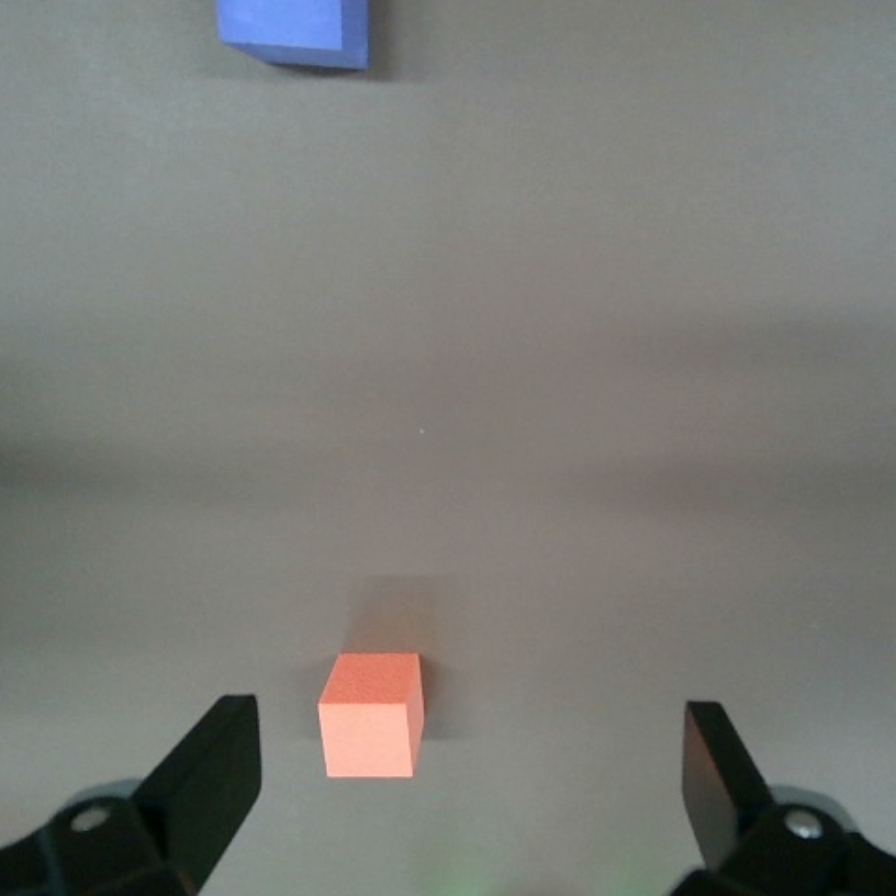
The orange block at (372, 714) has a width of 7 cm.
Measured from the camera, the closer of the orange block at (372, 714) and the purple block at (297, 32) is the purple block.
